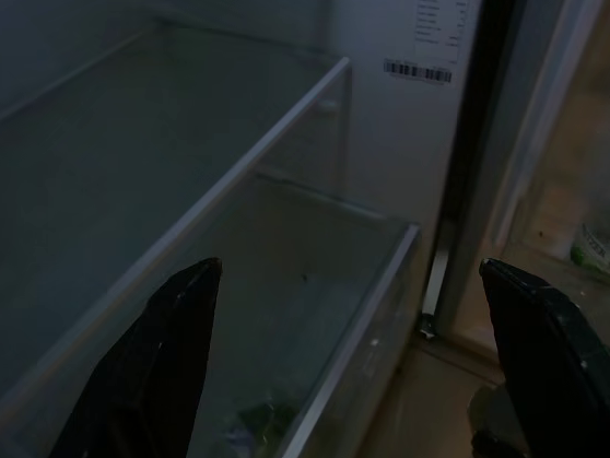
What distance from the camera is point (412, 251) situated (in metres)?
0.519

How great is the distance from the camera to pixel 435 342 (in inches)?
29.23

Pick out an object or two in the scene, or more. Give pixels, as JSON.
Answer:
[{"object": "clear crisper drawer", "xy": [327, 318]}]

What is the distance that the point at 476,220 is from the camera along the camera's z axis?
0.453 metres

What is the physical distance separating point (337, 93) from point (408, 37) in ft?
0.298

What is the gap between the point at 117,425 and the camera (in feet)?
0.216

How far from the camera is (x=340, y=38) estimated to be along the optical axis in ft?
1.230

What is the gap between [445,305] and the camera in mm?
655

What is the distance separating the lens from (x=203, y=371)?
10.0cm

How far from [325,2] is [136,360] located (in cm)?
36.0

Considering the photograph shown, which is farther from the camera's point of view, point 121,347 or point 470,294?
point 470,294

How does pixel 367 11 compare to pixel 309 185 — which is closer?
pixel 367 11

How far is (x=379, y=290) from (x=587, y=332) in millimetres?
388

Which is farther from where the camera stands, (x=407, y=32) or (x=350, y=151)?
(x=350, y=151)

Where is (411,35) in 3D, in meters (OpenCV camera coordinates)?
(0.085, -0.154, 0.342)

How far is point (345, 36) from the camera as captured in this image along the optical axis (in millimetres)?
371

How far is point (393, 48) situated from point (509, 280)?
311 millimetres

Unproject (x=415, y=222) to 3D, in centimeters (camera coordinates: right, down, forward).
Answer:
(13.2, -0.8, 51.6)
